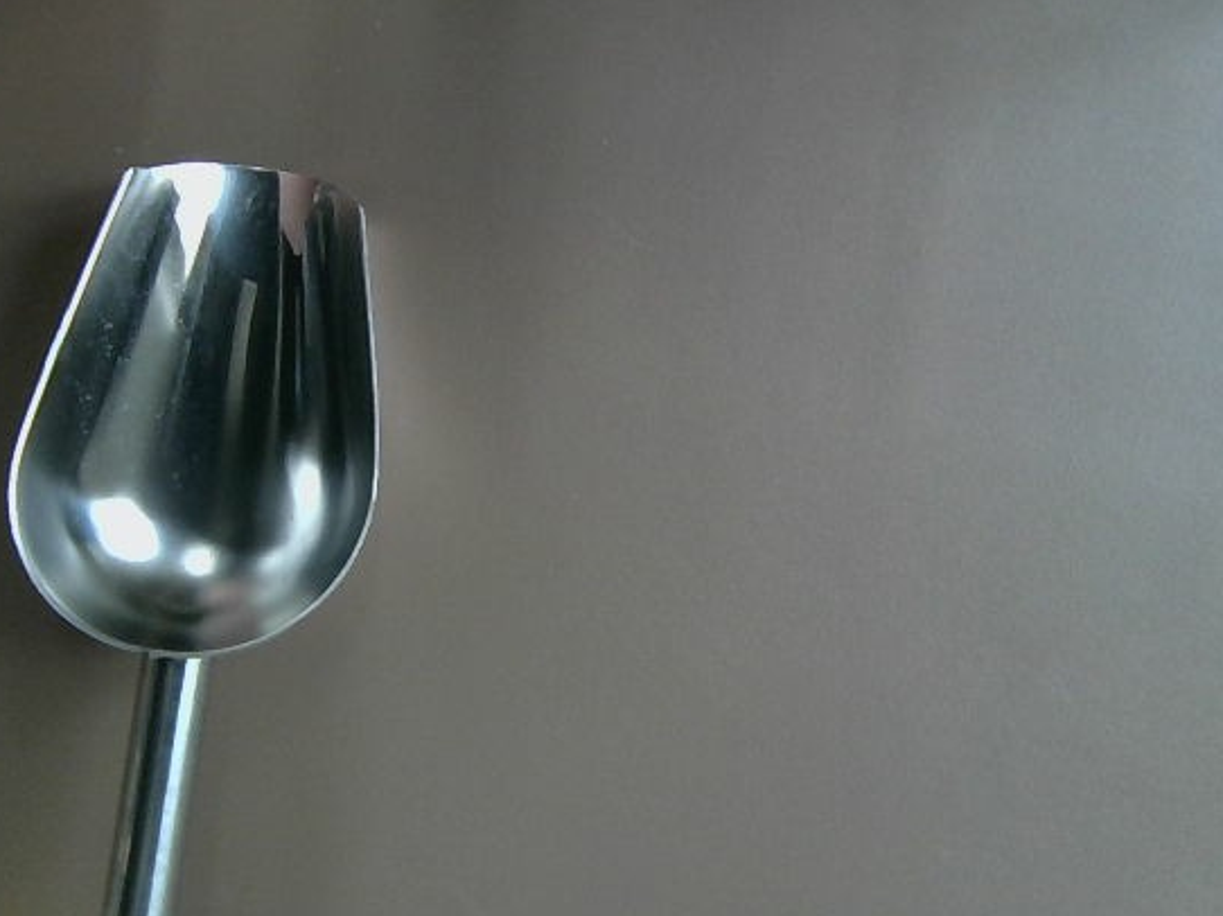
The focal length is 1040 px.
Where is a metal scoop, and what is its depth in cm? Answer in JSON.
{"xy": [201, 474], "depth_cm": 30.4}
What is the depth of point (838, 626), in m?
0.344
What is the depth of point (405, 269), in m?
0.329
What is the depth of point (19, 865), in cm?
32.2
